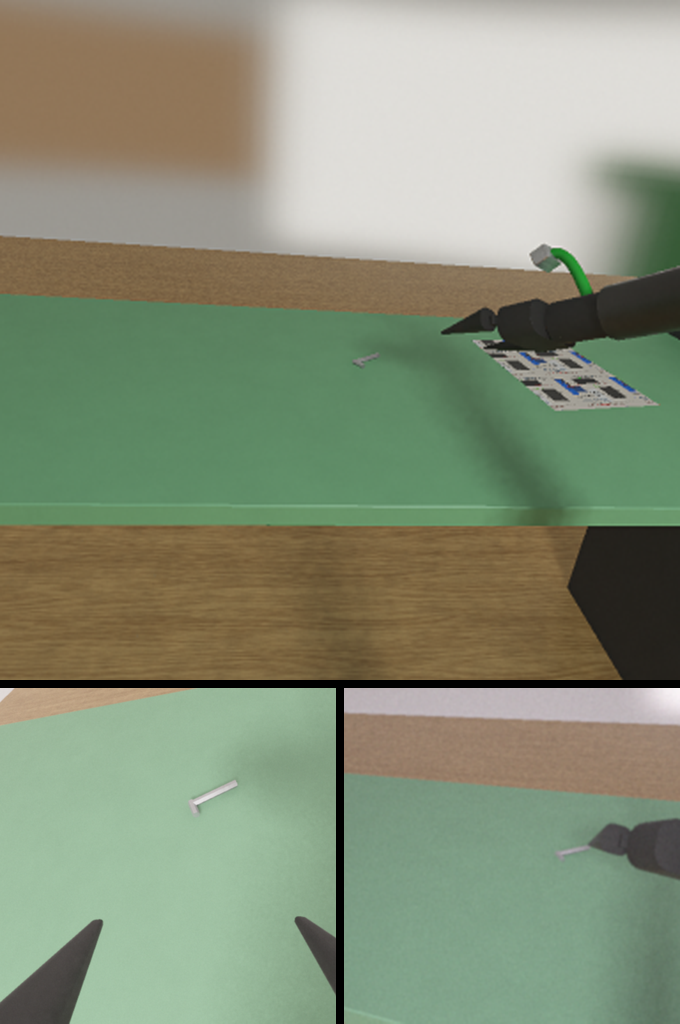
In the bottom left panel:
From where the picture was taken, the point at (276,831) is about 0.313m away.
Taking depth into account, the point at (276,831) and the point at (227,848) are 0.053m apart.
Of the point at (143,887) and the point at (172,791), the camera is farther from the point at (172,791).
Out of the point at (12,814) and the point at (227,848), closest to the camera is the point at (227,848).
